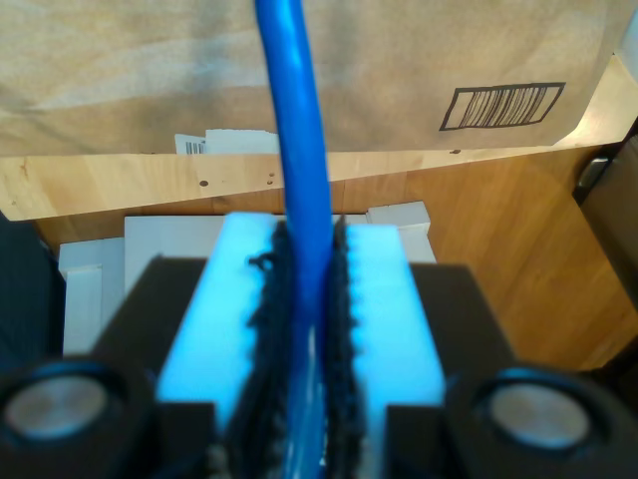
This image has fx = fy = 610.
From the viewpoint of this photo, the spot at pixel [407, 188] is 2.1 m away.
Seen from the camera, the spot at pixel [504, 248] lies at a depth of 2.5 m.
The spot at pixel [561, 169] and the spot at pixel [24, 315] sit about 1.8 m from each other.
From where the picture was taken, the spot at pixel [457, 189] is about 2.1 m away.
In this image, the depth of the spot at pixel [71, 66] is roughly 0.3 m.
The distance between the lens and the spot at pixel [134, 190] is 0.6 m.
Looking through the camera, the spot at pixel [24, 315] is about 1.5 m away.
